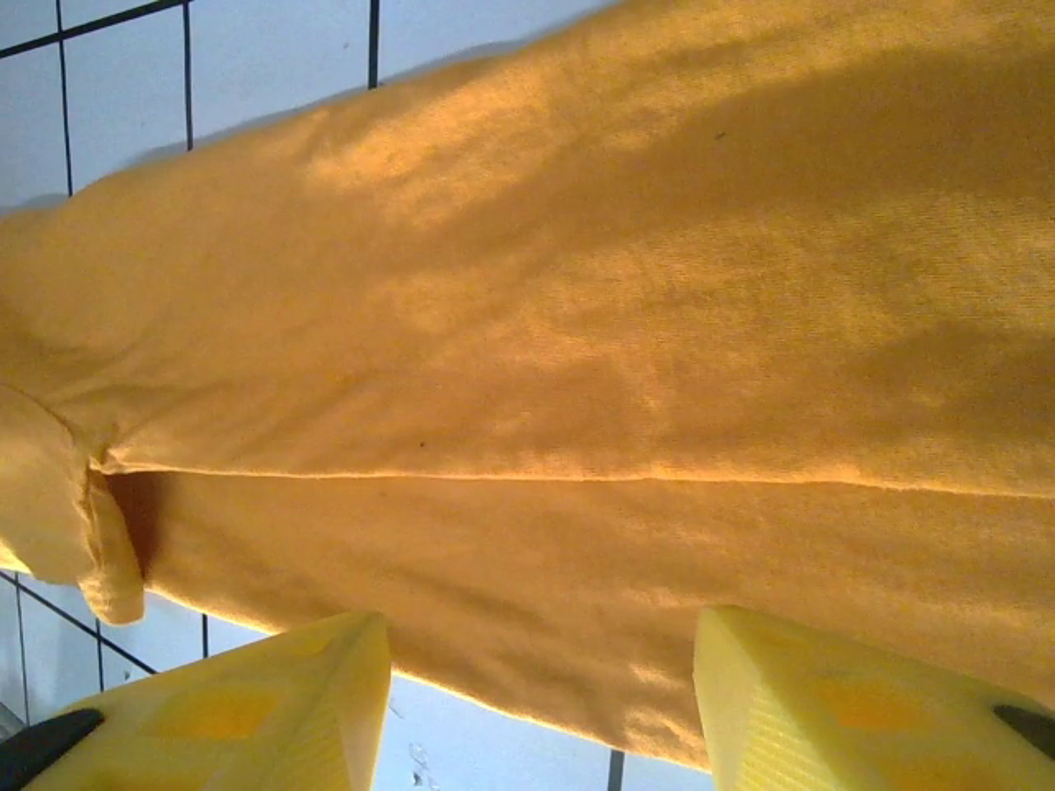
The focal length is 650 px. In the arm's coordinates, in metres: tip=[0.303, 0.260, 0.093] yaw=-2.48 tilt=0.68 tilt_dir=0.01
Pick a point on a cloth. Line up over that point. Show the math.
Cloth: at (554, 346)
Going straight down, the gripper lands at: (709, 523)
Error right in the image ≈ -0.039 m
Error up in the image ≈ 0.043 m
Image right, in the arm's axes = (cos(yaw), sin(yaw)) = (cos(-2.48), sin(-2.48)) = (-0.789, -0.614)
Image up, in the arm's axes = (-sin(yaw), cos(yaw)) = (0.614, -0.789)
Move = error right * image right + error up * image up = -0.039 * (-0.789, -0.614) + 0.043 * (0.614, -0.789) = (0.057, -0.010) m
Goal = tip + move = (0.303, 0.260) + (0.057, -0.010) = (0.360, 0.250) m
Distance to move = sqrt(0.057^2 + (-0.010)^2) = 0.058 m
Lined up before the move (within 0.02 m)? 0.058 >= 0.02, so no
